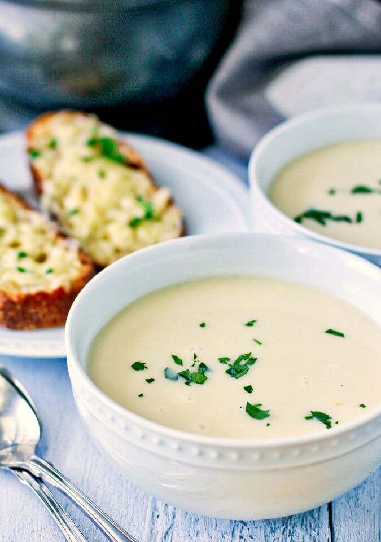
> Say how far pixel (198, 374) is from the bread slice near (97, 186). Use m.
About 0.177m.
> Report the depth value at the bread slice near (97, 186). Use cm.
About 55.5cm.
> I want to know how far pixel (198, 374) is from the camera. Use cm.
About 40.6cm.
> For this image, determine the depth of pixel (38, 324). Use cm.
About 49.4cm.
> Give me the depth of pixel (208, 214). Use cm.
About 55.9cm.
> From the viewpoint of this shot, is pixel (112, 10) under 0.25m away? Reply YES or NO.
NO.
